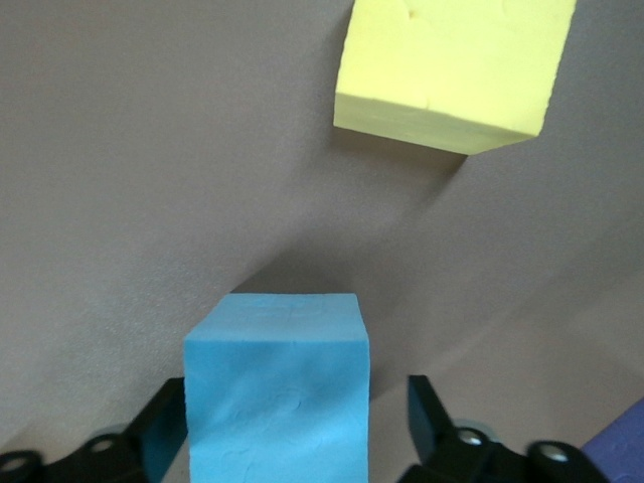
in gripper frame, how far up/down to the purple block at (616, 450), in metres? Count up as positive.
-0.040
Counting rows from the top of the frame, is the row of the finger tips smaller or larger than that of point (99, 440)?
smaller
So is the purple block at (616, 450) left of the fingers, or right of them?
right
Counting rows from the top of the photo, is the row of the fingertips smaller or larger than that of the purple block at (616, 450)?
smaller
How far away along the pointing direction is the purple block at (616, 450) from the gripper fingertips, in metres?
0.013
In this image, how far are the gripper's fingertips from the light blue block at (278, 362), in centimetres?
5.2
